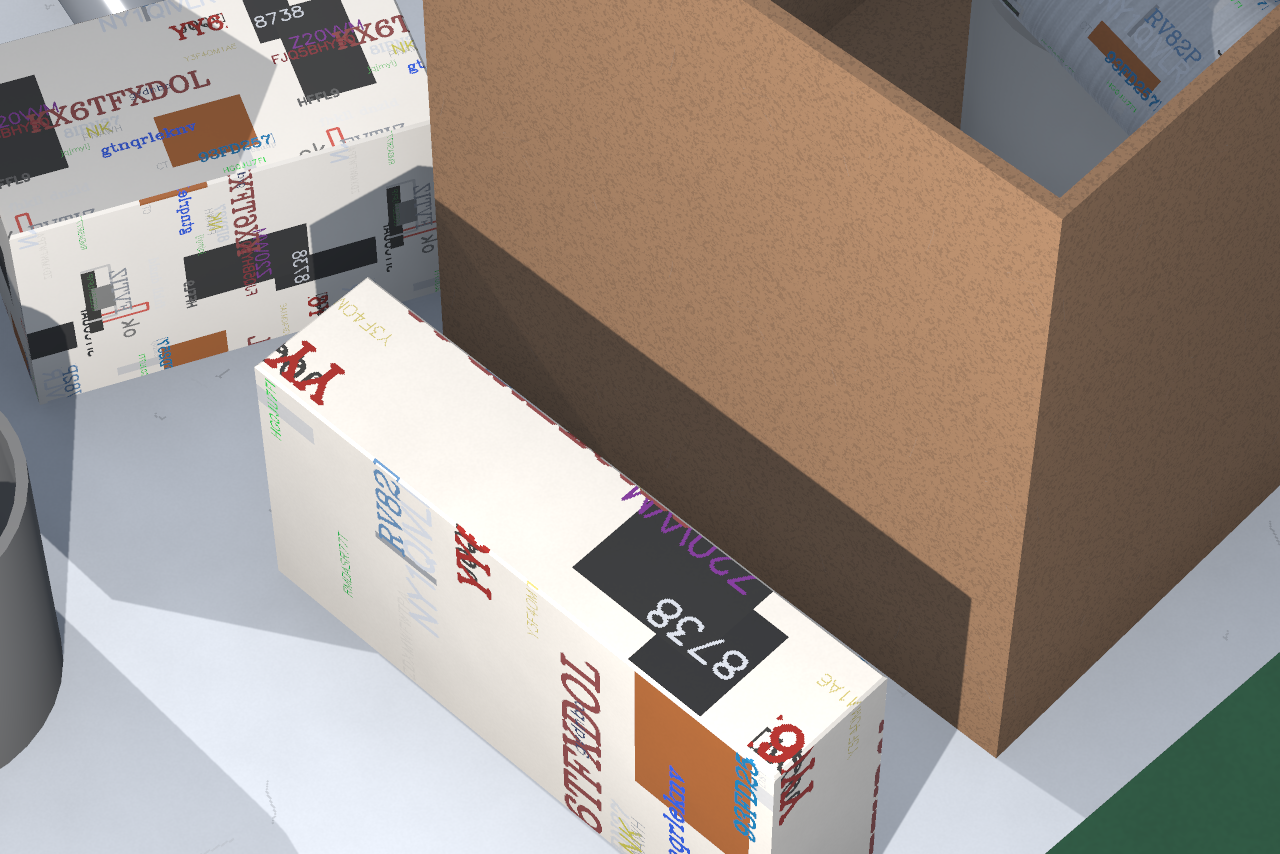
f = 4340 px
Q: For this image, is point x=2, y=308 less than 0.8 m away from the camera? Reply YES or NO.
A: NO.
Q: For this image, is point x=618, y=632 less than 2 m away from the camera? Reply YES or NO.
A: YES.
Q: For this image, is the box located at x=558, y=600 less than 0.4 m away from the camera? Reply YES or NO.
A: NO.
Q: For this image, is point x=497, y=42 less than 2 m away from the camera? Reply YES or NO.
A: YES.
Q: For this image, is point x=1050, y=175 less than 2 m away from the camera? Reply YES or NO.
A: YES.
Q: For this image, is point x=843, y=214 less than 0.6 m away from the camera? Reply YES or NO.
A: NO.
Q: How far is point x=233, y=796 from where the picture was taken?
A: 1.113 m.
